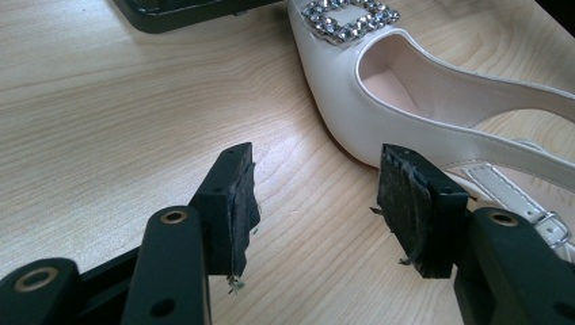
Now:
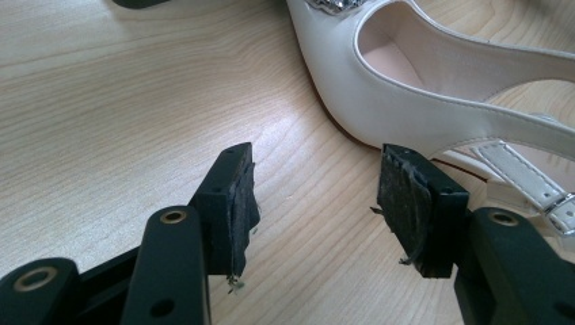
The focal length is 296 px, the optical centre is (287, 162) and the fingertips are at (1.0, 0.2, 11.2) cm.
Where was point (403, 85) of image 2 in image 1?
[399, 111]
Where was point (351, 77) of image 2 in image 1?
[352, 101]
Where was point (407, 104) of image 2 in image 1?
[403, 128]
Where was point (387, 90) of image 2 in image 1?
[384, 113]
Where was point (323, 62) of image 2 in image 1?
[326, 87]
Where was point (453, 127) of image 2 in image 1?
[445, 150]
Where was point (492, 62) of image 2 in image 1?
[480, 92]
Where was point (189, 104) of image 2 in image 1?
[201, 123]
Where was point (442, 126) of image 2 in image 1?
[436, 149]
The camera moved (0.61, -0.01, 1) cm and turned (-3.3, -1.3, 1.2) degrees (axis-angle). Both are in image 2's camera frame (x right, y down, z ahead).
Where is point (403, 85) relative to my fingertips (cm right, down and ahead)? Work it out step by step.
Match in image 1: (399, 111)
Lens distortion: small
Without the rotation = (399, 111) rotated by (3.3, 1.3, -1.2) degrees = (407, 90)
Parallax in y = 90 − 85 = 5 px, too small to triangulate
Estimated depth ≈ 13.2 cm
Right of the camera = (x − centre x) × depth / focal length = (403 − 287) × 13.2 / 296 = 5.2 cm
Down from the camera = (y − centre y) × depth / focal length = (85 − 162) × 13.2 / 296 = -3.4 cm
Offset = (right, down, depth) − fingertips = (5.2, -3.4, 13.2) − (1.0, 0.2, 11.2) = (4.2, -3.6, 2.0) cm
Between the fingers? no
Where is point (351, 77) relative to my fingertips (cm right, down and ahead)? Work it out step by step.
Match in image 1: (352, 101)
Lens distortion: small
Without the rotation = (352, 101) rotated by (3.3, 1.3, -1.2) degrees = (359, 81)
Parallax in x = 359 − 351 = 8 px, too small to triangulate
Estimated depth ≈ 14.6 cm
Right of the camera = (x − centre x) × depth / focal length = (351 − 287) × 14.6 / 296 = 3.2 cm
Down from the camera = (y − centre y) × depth / focal length = (77 − 162) × 14.6 / 296 = -4.2 cm
Offset = (right, down, depth) − fingertips = (3.2, -4.2, 14.6) − (1.0, 0.2, 11.2) = (2.2, -4.4, 3.4) cm
Between the fingers? no
